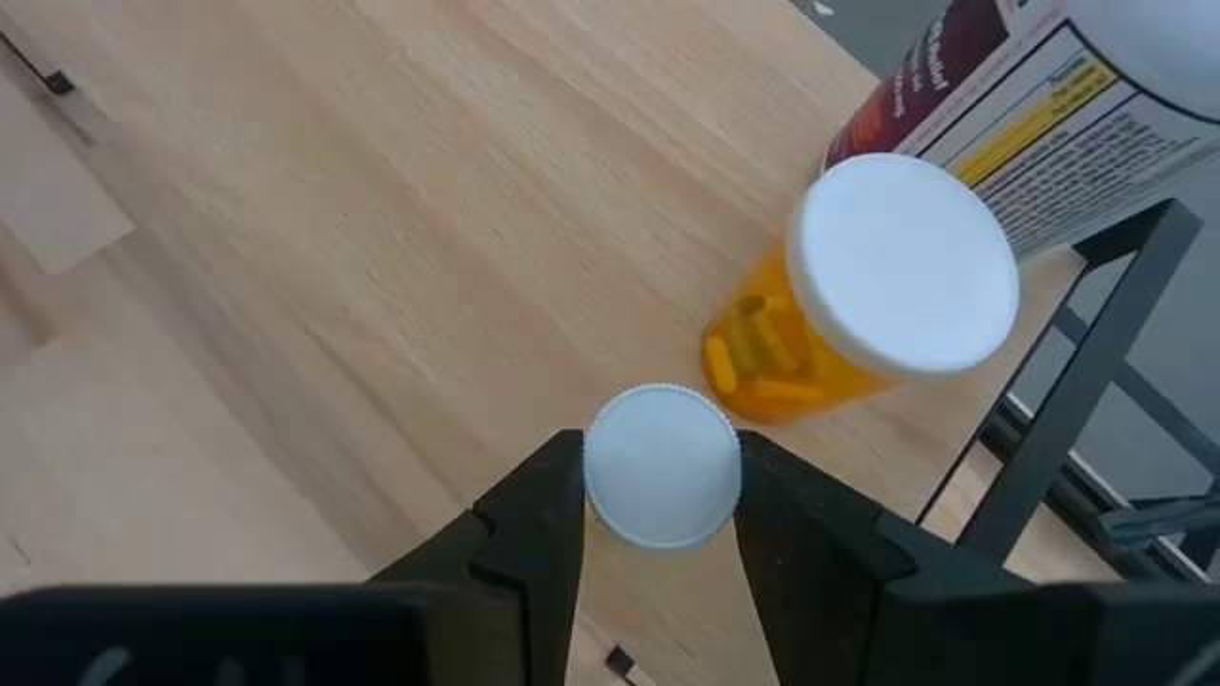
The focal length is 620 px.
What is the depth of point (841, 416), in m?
0.17
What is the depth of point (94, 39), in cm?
16.8
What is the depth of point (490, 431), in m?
0.15
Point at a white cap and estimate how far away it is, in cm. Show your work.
Position in the image: (660, 464)
Endpoints: (662, 383), (662, 547)
Apparent size = 547 - 383 = 164 px
Actual size ≈ 2.6 cm
Distance = focal length × actual size / apparent size = 620 × 2.6 / 164 = 9.8 cm
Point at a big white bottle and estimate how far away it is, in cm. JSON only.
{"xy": [1032, 86], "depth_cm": 12.3}
